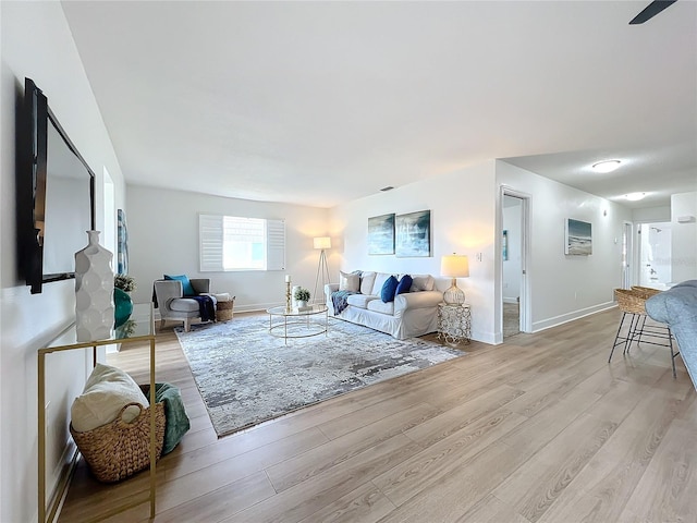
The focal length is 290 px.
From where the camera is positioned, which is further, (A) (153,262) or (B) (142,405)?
(A) (153,262)

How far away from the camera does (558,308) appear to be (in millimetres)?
4781

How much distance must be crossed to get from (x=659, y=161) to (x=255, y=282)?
6861 mm

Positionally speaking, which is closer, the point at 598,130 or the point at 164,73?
the point at 164,73

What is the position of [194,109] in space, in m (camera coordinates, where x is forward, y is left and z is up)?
(2.51, 1.32, 1.30)

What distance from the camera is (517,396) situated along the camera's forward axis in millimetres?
2332

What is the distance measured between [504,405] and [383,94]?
8.31 ft

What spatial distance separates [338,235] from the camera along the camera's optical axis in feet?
23.2

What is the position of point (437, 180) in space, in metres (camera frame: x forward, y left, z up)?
(4.57, -1.39, 1.27)

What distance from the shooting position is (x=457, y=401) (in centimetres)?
226

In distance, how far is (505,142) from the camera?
10.4ft

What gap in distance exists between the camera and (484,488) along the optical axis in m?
1.40

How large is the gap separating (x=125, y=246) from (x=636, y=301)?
20.6 ft

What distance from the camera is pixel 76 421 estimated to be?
4.55 ft

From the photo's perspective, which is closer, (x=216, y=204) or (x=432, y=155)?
(x=432, y=155)

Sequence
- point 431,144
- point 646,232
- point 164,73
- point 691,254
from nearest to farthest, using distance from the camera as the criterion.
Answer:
point 164,73
point 431,144
point 691,254
point 646,232

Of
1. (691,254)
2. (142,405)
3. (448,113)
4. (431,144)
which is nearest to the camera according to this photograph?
(142,405)

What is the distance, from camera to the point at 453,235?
432cm

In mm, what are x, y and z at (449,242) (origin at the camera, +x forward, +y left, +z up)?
(4395, -1516, 287)

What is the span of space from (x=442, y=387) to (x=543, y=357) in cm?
154

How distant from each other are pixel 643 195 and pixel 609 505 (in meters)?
6.82

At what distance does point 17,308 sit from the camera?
1.02 meters

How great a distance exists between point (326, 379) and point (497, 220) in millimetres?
2888
